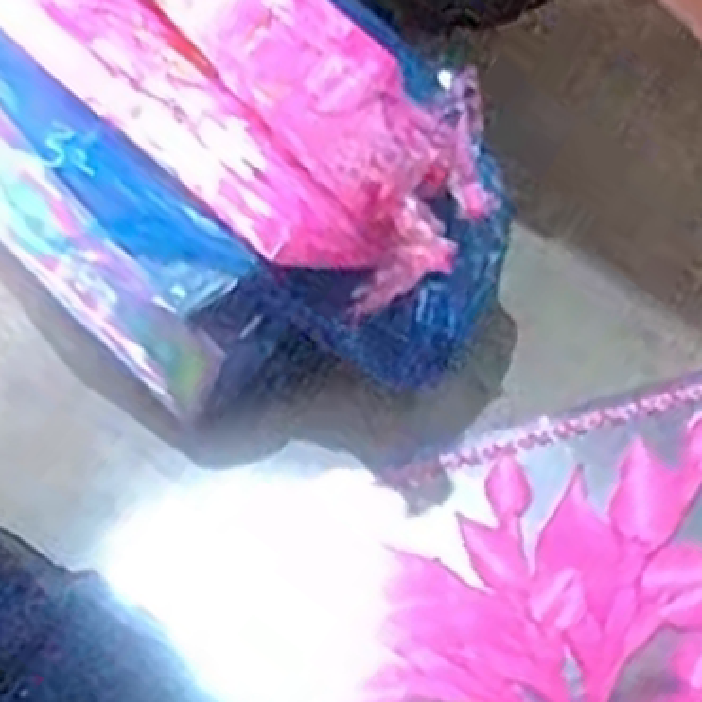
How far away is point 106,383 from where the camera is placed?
3.447 ft

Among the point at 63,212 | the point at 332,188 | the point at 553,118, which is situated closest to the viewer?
the point at 332,188

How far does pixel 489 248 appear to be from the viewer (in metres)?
0.979

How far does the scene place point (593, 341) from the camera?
3.604 feet

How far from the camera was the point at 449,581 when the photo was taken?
3.141ft

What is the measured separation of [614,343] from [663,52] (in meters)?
0.234

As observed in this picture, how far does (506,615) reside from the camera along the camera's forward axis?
93.7 centimetres

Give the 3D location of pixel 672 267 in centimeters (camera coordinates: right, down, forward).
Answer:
(26.6, -6.8, 108.3)

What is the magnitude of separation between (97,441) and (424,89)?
1.212ft

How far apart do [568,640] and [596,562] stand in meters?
0.067

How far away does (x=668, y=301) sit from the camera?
3.559ft

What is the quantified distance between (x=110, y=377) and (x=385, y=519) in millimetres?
254

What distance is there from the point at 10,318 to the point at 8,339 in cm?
2.0

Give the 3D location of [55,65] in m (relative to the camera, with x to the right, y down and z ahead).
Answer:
(-0.219, -0.211, 0.985)

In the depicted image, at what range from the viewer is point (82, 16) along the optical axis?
0.983m

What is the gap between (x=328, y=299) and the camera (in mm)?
933

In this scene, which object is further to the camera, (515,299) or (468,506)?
(515,299)

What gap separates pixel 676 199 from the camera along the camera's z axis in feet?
3.508

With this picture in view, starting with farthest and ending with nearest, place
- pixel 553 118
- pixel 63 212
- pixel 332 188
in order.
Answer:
pixel 553 118 → pixel 63 212 → pixel 332 188

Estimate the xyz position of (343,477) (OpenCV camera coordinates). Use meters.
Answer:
(-0.006, 0.098, 1.003)

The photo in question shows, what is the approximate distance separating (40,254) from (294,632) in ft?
1.212

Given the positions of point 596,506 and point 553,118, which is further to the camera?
point 553,118
